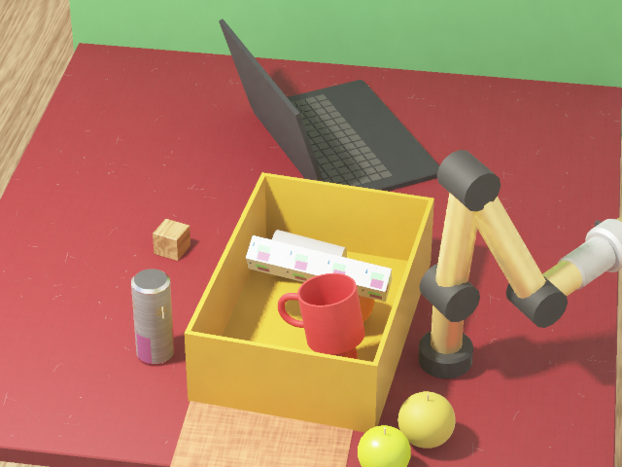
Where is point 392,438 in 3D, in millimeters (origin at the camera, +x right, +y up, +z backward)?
(103, -261, -2217)

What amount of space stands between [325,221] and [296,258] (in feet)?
0.681

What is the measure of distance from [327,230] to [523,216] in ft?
1.048

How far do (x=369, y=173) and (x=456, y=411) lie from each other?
547mm

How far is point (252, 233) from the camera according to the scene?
100.56 inches

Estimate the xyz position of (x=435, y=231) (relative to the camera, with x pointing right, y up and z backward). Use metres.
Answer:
(0.192, 0.004, -2.670)

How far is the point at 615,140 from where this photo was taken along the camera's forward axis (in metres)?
2.869

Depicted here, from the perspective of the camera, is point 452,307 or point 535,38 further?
point 535,38

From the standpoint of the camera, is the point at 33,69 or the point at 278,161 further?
the point at 33,69

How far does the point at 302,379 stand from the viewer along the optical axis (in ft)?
7.503

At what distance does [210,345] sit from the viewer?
229.2 centimetres

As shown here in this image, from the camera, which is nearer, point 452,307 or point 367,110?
point 452,307

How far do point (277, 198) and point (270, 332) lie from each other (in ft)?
0.751

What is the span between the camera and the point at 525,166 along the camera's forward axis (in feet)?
9.213

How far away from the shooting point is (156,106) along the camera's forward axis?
2.949m

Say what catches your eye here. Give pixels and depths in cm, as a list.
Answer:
- can (153,316): 236.5 cm
- box (316,266): 239.9 cm

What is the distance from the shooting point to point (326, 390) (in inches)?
90.07

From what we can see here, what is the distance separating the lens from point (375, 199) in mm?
2554
